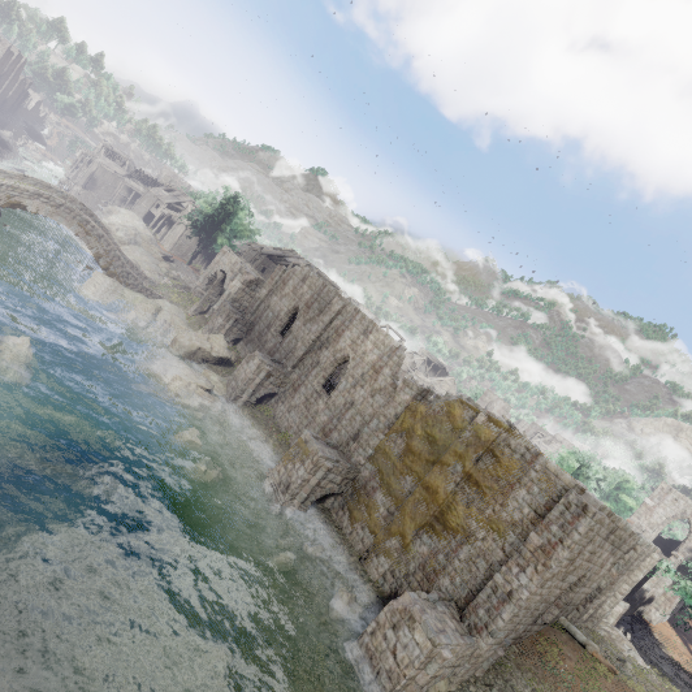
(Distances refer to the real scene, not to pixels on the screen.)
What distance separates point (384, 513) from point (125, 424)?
1367 cm

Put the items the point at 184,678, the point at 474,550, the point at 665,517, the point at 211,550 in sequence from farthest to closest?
the point at 665,517 → the point at 474,550 → the point at 211,550 → the point at 184,678

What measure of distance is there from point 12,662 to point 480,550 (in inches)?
616

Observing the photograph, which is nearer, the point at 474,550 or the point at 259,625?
the point at 259,625

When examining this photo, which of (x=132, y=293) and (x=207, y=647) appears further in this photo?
(x=132, y=293)

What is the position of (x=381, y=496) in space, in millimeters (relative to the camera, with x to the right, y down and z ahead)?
(1826, 7714, 21747)

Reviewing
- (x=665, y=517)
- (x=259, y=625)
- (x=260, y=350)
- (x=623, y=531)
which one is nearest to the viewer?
(x=259, y=625)

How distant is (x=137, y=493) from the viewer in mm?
17207

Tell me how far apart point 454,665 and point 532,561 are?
472cm

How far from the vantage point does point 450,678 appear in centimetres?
1626

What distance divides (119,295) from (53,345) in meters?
12.3

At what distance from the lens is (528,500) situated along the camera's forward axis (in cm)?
1754

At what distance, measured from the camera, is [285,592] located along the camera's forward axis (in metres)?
16.9

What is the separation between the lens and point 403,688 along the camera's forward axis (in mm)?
14389

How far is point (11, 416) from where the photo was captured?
16461 millimetres

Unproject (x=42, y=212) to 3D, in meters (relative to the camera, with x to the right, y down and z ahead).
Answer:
(-22.71, -9.98, 30.42)

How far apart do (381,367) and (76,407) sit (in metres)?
16.2

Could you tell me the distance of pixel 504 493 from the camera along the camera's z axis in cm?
1822

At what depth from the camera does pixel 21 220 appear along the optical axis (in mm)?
37382

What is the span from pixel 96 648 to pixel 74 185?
89.2 metres

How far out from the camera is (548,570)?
1588cm

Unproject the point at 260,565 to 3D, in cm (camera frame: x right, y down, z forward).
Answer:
(-356, 909, 1756)

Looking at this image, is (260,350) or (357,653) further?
(260,350)
